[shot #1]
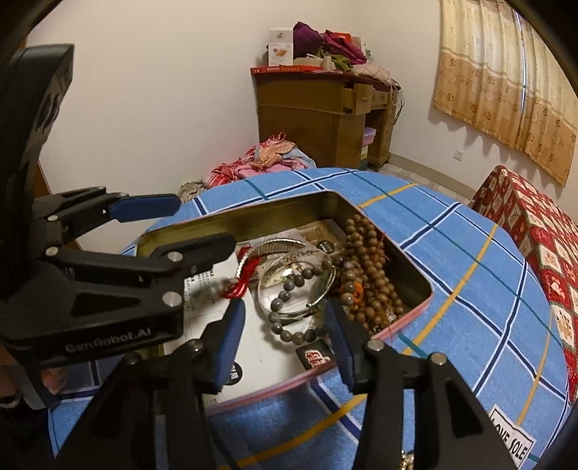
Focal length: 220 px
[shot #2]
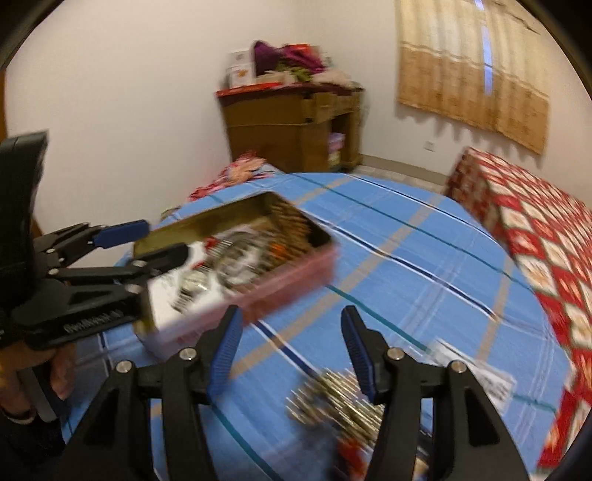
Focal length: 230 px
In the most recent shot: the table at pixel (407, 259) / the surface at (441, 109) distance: 196.0 cm
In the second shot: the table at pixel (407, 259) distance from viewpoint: 23.8 cm
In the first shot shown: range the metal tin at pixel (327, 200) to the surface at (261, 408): 20.1 cm
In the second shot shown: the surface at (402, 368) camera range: 6.2 cm
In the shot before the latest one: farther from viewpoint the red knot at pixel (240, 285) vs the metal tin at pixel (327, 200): the metal tin
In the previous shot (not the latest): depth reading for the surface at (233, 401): 8.6 cm
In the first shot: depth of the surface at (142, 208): 13.8 cm
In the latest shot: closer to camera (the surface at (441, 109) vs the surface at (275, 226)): the surface at (275, 226)
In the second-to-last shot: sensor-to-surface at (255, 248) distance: 20.7 cm
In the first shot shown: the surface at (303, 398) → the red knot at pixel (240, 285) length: 10.3 cm
